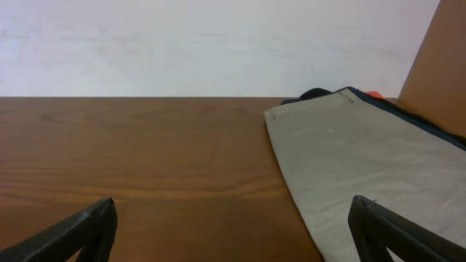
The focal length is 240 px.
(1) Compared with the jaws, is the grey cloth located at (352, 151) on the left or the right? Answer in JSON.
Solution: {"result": "right"}
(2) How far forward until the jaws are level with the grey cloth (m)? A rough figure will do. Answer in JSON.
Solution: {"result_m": 0.25}
